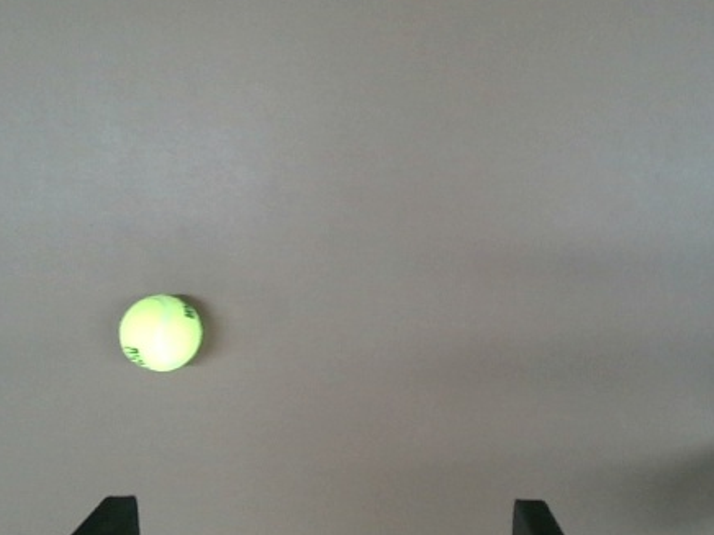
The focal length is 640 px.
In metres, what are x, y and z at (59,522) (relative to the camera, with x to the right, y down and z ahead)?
(-0.293, 0.252, 0.614)

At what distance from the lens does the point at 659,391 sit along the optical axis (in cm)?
59.5

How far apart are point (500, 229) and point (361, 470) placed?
26.4 centimetres

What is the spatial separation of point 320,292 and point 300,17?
0.244 m

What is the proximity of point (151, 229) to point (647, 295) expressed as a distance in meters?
0.464

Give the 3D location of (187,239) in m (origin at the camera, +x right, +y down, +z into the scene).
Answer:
(-0.155, -0.025, 0.586)

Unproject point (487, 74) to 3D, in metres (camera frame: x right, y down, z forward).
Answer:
(0.116, -0.171, 0.570)

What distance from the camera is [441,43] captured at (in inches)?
22.36

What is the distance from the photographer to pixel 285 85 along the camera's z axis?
573 millimetres

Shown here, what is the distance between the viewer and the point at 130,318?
54.1cm

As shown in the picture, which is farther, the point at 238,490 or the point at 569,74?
the point at 238,490

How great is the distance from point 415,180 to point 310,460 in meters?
0.283

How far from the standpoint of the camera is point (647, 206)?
0.579 metres

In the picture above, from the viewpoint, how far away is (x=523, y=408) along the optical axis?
59.7 centimetres

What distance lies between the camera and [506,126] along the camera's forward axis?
1.882ft

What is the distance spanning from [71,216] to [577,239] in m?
0.465

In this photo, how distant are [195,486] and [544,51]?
1.705 ft

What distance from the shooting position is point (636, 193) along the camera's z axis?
578 mm

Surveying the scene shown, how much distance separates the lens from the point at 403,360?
59.4cm

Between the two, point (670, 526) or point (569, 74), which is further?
point (670, 526)
